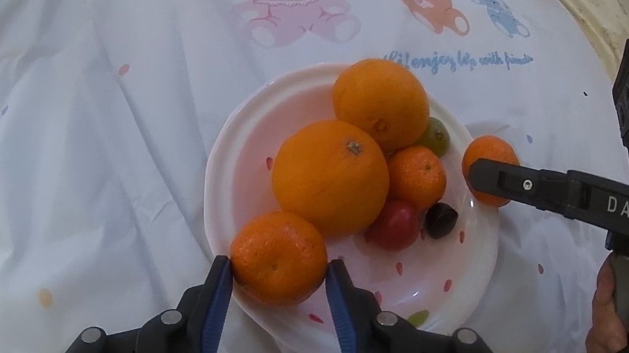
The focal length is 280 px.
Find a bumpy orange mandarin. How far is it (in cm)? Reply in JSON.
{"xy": [279, 257], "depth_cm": 10.9}
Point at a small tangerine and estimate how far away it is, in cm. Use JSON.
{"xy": [417, 177], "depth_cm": 14.9}
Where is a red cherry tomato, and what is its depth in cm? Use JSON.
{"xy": [393, 224], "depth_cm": 14.5}
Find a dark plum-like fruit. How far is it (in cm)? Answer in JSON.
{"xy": [441, 221], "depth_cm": 15.6}
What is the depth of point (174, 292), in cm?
13.8
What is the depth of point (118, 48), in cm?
17.6
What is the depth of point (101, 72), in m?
0.166
